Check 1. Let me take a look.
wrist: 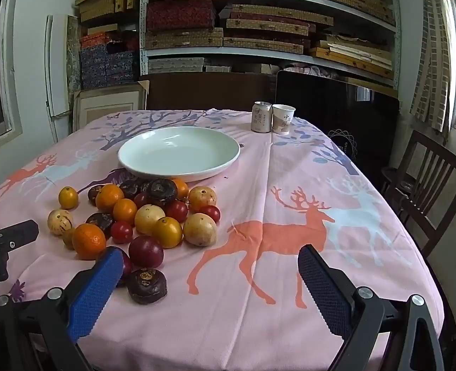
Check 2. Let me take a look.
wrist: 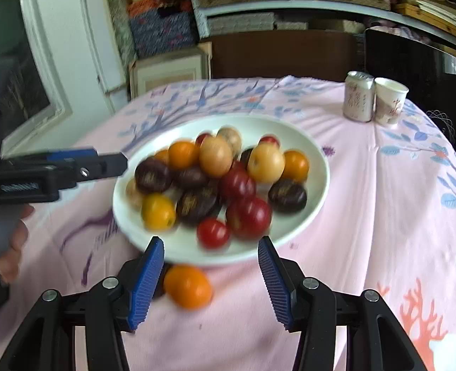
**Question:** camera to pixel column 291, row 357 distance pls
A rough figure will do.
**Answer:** 5 inches

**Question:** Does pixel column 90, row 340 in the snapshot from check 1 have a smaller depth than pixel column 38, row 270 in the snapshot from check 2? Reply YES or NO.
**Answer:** YES

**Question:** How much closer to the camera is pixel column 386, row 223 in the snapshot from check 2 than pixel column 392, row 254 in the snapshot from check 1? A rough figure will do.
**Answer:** 2 inches

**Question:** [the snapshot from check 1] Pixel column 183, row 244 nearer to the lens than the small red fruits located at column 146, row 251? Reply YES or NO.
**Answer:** NO

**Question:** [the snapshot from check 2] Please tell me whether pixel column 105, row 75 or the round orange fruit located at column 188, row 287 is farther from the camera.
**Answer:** pixel column 105, row 75

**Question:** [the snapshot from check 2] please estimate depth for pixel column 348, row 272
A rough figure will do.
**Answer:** 6 inches

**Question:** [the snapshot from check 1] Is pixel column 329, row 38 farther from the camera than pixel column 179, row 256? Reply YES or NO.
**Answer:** YES

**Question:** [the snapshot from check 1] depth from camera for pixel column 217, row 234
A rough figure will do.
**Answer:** 11 inches

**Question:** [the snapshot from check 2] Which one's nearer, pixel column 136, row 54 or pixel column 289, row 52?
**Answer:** pixel column 289, row 52

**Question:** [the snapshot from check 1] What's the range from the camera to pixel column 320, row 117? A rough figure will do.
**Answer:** 50 inches

